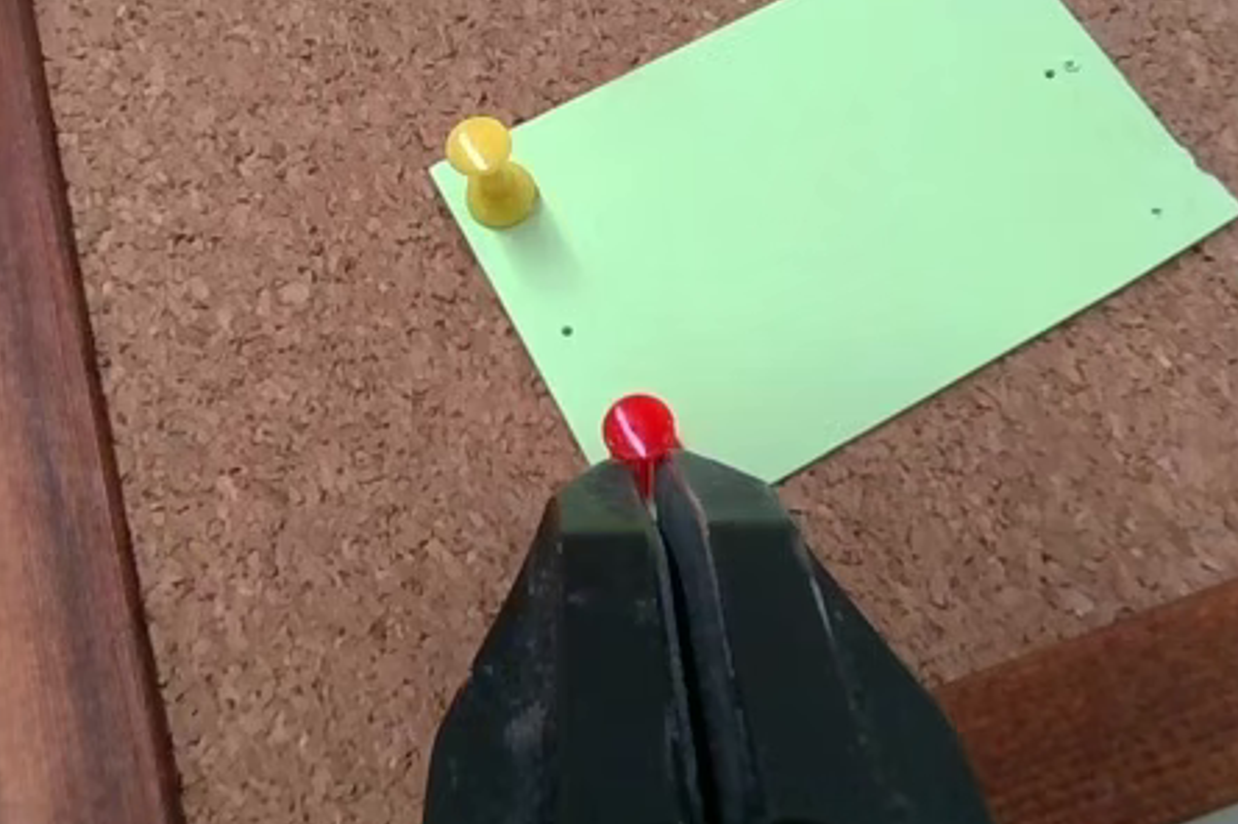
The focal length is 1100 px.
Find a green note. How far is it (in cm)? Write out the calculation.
Location: (813, 215)
Endpoints: (537, 361), (1100, 51)
Apparent size = √((1100 - 537)² + (361 - 51)²) = 643 px
Actual size ≈ 7.6 cm
Distance from the camera = focal length × actual size / apparent size = 1100 × 7.6 / 643 = 13.0 cm
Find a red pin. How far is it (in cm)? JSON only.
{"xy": [641, 432], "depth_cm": 10.1}
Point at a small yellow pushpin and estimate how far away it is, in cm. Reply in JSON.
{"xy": [504, 193], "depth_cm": 11.8}
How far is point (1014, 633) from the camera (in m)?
0.107
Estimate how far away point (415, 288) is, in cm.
12.3
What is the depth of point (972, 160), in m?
0.124
